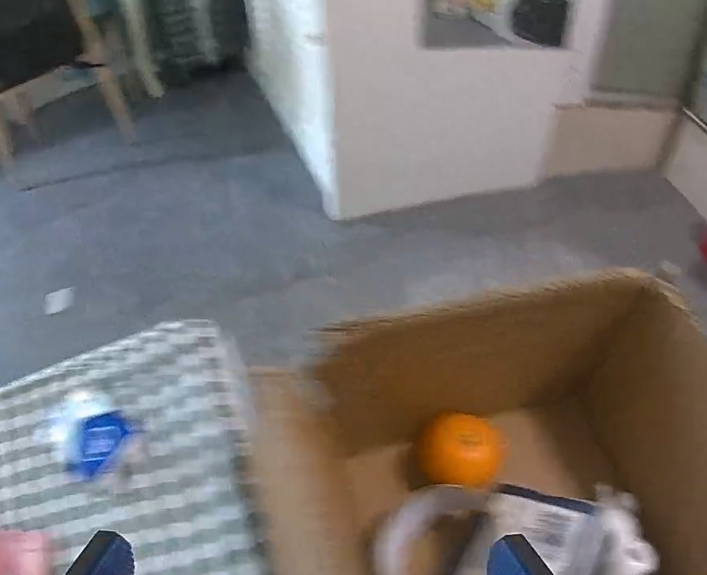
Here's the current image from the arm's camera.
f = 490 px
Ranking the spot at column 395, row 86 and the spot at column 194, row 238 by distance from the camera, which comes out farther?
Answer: the spot at column 194, row 238
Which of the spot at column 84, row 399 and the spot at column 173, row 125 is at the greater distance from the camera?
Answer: the spot at column 173, row 125
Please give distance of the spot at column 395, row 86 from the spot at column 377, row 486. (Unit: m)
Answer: ~0.89 metres
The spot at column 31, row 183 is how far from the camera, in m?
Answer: ~1.51 metres
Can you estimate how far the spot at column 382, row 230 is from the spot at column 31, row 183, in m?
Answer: ~1.30 metres
